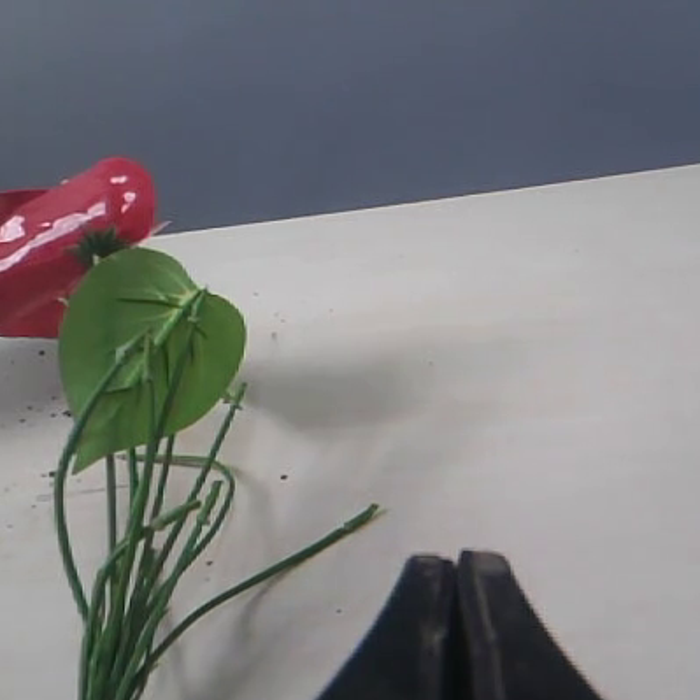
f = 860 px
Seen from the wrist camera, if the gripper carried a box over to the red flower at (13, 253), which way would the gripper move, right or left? left
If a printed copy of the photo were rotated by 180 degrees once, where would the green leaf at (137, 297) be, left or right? right
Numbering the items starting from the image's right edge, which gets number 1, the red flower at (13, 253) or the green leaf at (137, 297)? the green leaf
